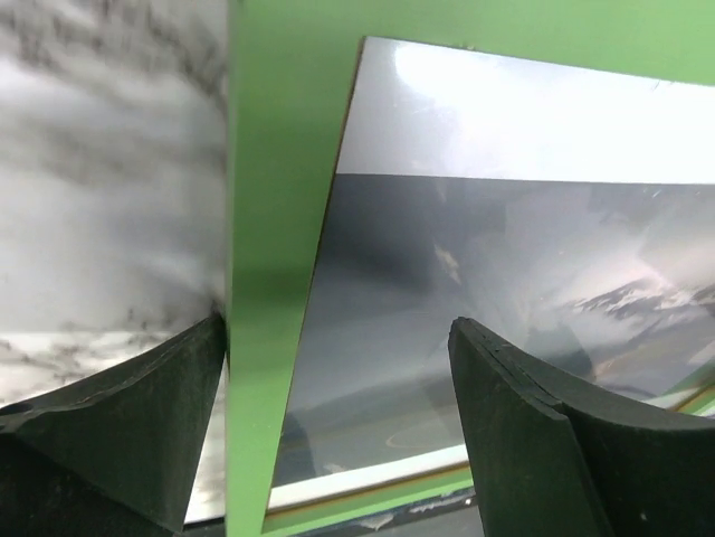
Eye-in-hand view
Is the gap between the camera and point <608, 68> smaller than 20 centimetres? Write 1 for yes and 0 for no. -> 1
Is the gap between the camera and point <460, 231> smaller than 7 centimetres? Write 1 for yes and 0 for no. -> 0
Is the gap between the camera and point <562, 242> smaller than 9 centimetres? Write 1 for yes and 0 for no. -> 0
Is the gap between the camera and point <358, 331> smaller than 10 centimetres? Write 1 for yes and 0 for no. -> 0
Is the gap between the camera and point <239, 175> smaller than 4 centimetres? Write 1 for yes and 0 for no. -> 0
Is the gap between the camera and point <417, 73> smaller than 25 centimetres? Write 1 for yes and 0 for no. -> 1
